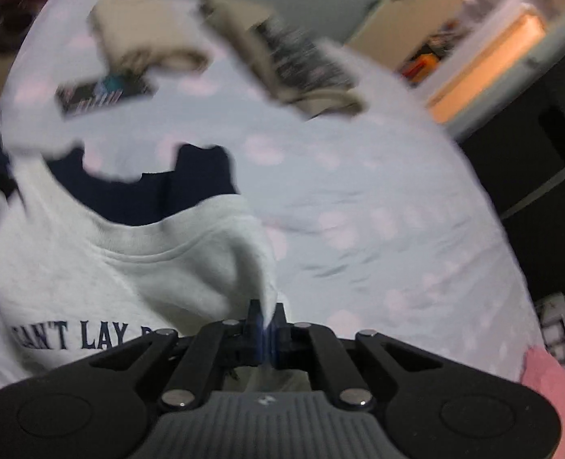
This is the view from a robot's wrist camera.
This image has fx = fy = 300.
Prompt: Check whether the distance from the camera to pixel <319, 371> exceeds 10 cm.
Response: No.

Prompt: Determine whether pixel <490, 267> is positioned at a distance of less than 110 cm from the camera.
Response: Yes.

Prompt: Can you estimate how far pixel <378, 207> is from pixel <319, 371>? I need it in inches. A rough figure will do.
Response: 22 in.

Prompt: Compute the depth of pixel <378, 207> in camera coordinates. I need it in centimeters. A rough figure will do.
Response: 59 cm.

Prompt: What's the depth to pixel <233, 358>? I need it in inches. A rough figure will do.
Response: 4 in.

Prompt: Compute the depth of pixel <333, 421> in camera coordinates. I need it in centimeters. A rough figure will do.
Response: 5 cm.

